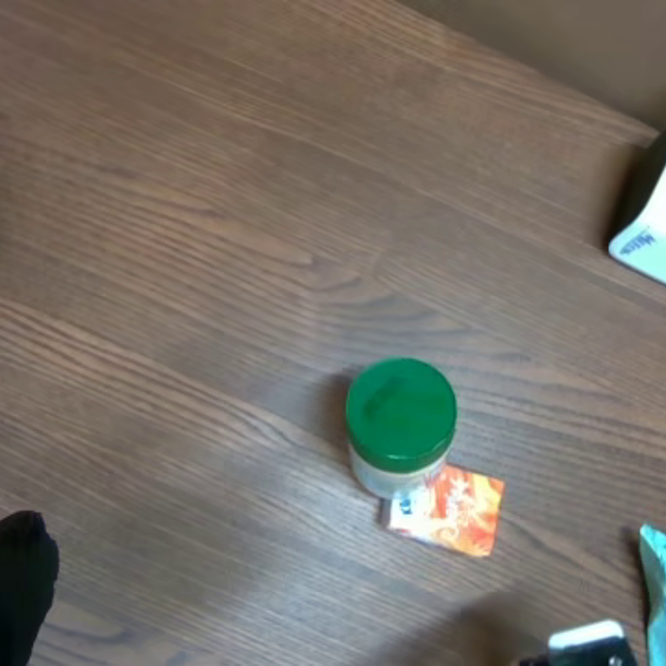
Q: If the gripper and the orange packet at [446, 515] were listed in the camera's left-to-right order, would the orange packet at [446, 515] come last?
A: Yes.
Q: In pixel coordinates where y counts downward from the top row, which of the green-lidded jar or the orange packet at [446, 515] has the larger y value?
A: The orange packet.
Q: Of the gripper's right or left sides in the wrist camera view, which one lacks the orange packet at [446, 515]?
A: Left.
Q: Scanning this photo from top to bottom, which of the green-lidded jar or the orange packet at [446, 515] do you reach last?
A: The orange packet.
